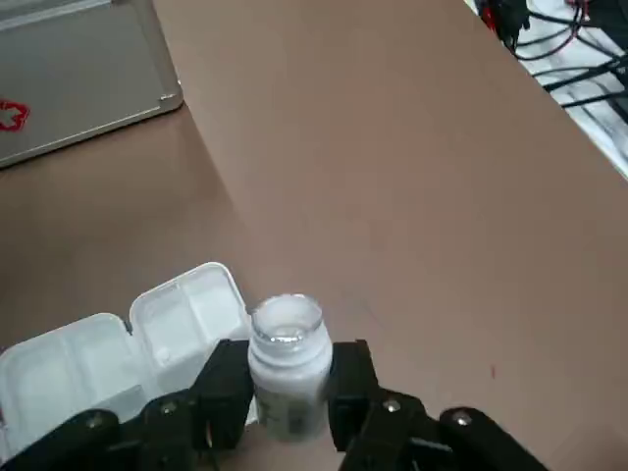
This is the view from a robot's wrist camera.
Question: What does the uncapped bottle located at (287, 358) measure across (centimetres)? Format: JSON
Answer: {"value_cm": 2.6}

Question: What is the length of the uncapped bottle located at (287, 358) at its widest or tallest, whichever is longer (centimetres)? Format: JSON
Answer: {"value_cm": 5.3}

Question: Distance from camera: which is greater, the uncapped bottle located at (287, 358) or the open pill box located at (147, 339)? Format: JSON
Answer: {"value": "open pill box"}

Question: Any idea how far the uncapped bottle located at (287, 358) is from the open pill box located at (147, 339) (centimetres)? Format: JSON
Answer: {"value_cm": 18.0}

